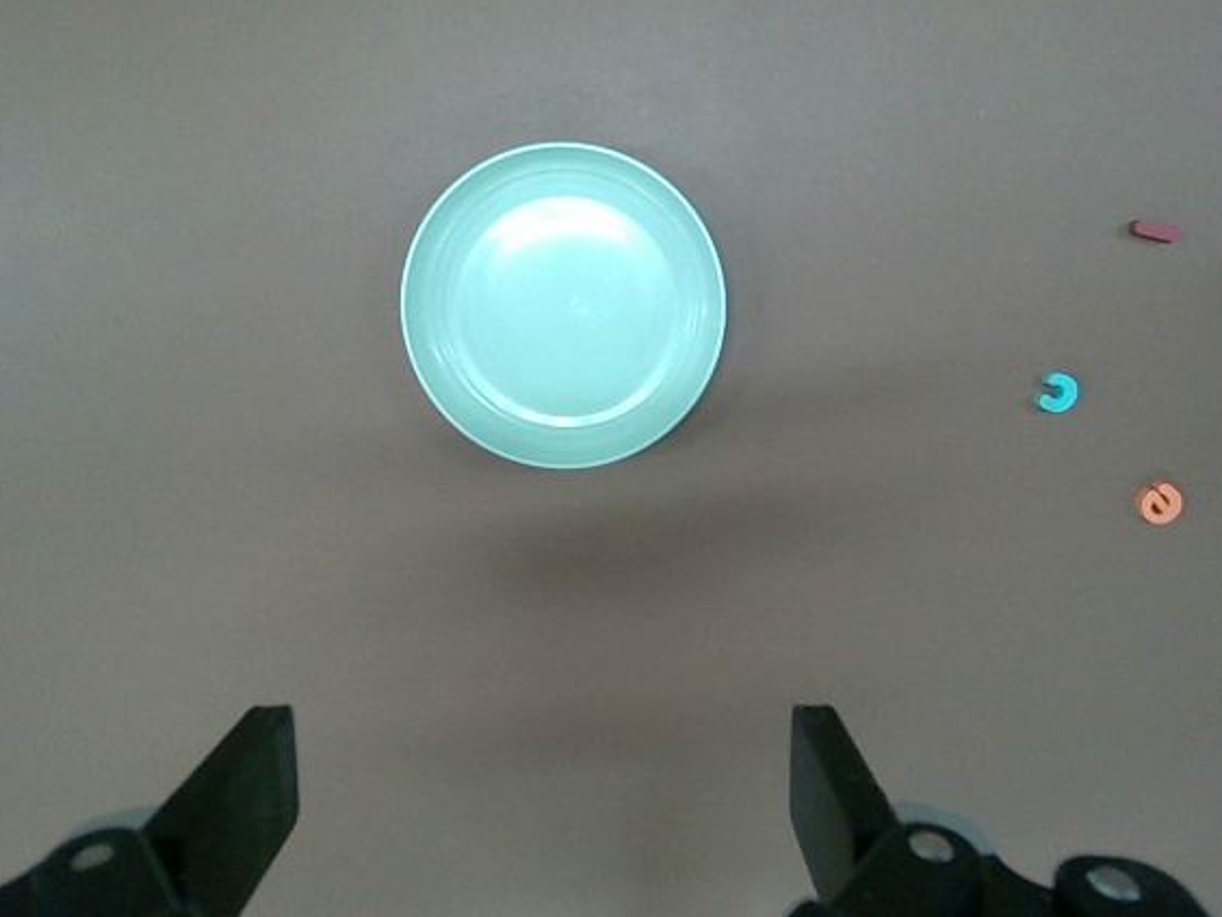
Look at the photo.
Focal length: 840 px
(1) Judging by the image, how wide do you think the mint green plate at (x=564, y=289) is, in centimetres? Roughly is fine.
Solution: About 20 cm.
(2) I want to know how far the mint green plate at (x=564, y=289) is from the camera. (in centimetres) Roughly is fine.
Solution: Approximately 52 cm.
